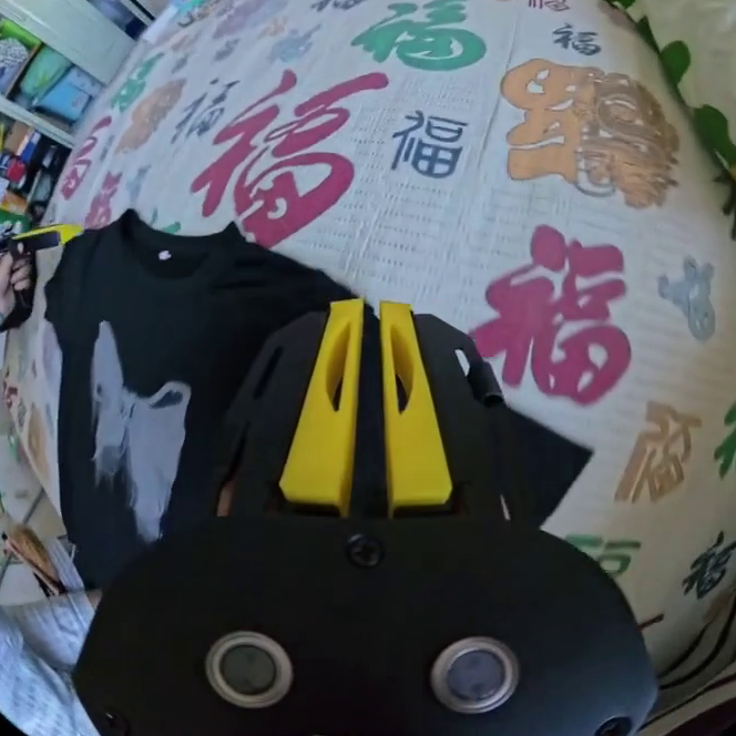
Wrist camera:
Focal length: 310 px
the spot at 96,197 observed depth: 34.7cm
depth reading for the spot at 141,71: 34.1cm
farther one between the spot at 573,149 and the spot at 299,50: The spot at 299,50
the spot at 96,197 to the spot at 205,146 dist: 28.8cm
the spot at 139,371 camera distance: 28.6cm
